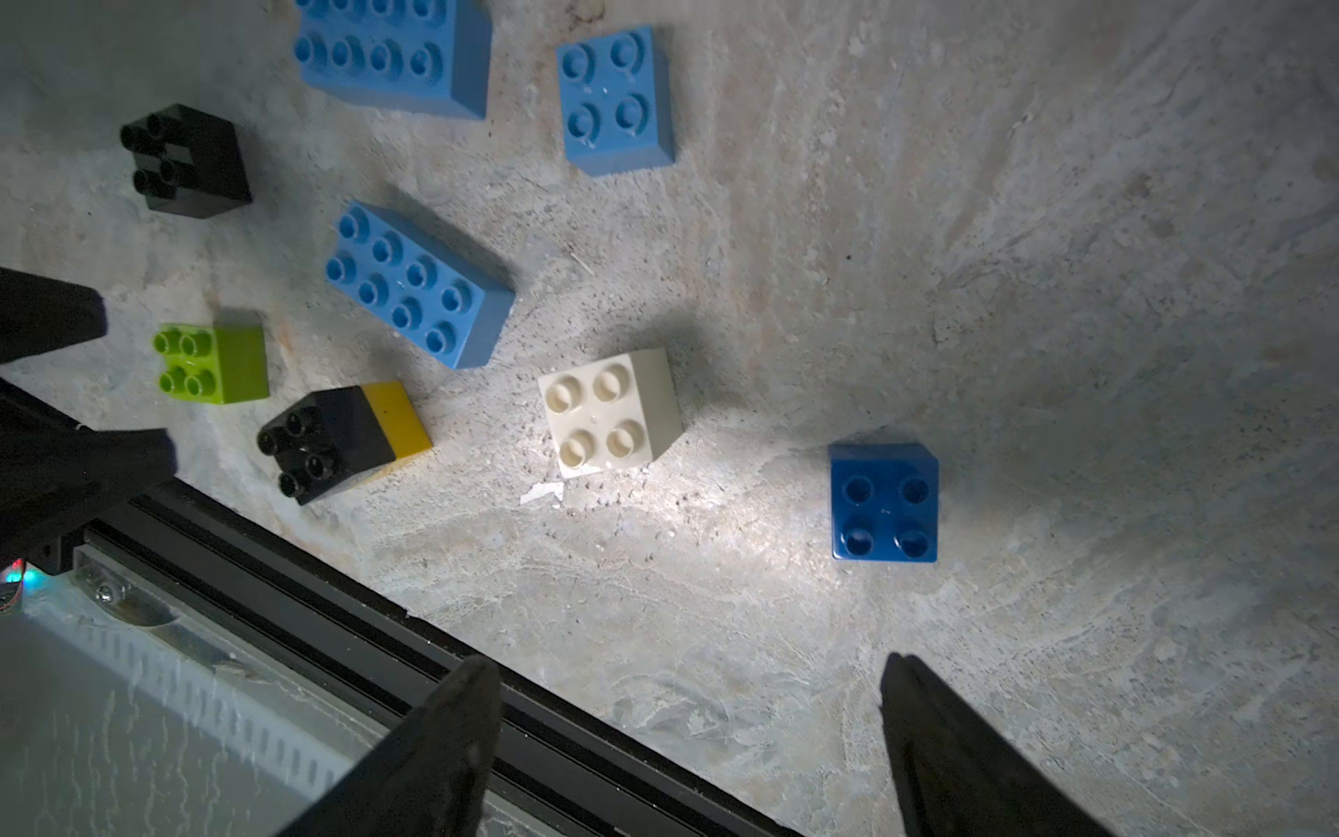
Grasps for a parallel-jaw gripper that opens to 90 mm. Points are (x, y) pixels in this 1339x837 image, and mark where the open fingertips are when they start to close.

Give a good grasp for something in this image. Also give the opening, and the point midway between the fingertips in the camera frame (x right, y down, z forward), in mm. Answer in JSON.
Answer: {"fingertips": [[405, 350], [455, 218]], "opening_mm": 54, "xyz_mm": [-98, -46, 183]}

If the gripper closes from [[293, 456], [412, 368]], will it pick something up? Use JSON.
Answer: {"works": true}

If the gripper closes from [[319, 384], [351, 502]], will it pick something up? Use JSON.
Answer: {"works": true}

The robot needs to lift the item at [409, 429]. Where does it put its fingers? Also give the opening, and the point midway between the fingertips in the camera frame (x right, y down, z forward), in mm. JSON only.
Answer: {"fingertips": [[326, 372], [393, 497]], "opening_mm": 56, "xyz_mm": [-136, 9, 199]}

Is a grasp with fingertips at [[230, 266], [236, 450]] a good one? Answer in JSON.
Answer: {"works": true}

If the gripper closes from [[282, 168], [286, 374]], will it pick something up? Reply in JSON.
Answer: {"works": false, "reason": "misses"}

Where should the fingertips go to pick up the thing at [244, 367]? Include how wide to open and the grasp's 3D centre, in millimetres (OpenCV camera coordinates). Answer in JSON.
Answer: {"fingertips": [[170, 285], [280, 437]], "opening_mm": 78, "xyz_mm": [-204, -21, 210]}

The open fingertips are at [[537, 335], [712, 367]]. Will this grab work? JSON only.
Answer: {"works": true}

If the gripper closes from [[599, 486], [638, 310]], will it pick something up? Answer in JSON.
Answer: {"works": true}

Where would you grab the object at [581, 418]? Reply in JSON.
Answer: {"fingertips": [[608, 327], [633, 476]]}

